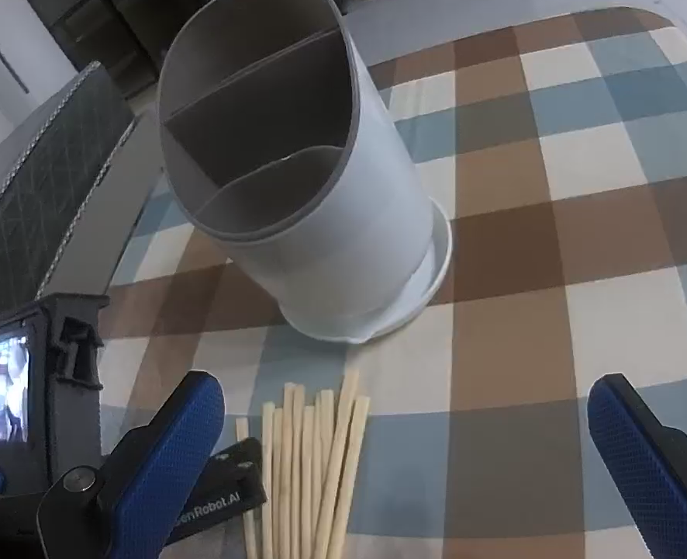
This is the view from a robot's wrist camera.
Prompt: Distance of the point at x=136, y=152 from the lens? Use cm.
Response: 105.2 cm

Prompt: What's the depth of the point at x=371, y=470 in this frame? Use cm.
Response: 22.4 cm

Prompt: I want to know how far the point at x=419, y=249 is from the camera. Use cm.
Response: 24.3 cm

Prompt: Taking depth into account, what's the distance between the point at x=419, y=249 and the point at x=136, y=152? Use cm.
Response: 101.7 cm

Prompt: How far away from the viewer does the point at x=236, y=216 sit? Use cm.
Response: 21.5 cm

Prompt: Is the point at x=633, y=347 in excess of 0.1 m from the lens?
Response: yes

